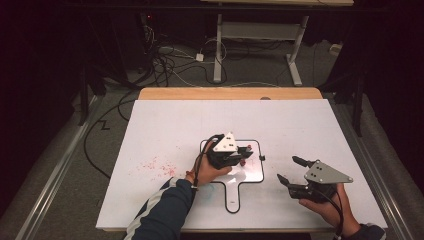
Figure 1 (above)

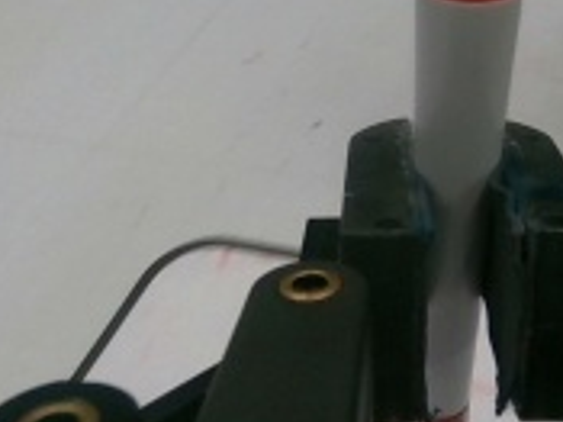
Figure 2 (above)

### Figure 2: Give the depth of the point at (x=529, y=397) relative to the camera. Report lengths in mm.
79

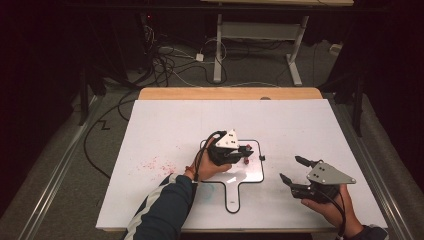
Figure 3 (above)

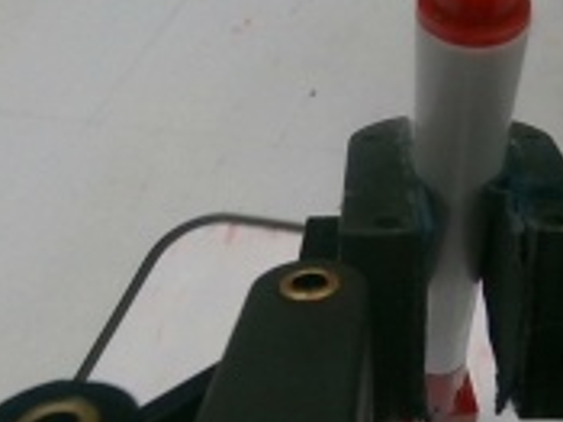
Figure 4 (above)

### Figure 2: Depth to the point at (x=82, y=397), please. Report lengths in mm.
67

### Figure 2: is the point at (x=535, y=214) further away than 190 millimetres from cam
nope

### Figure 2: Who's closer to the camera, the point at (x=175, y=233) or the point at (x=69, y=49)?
point at (x=175, y=233)

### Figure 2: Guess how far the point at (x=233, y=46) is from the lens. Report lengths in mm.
304

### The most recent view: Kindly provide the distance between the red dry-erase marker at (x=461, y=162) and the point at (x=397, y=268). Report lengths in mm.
13

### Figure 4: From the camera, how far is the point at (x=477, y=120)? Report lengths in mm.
66

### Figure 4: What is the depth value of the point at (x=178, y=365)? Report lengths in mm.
182

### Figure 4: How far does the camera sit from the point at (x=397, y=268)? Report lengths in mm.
67

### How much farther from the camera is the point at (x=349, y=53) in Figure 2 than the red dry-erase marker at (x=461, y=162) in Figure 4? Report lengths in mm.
214

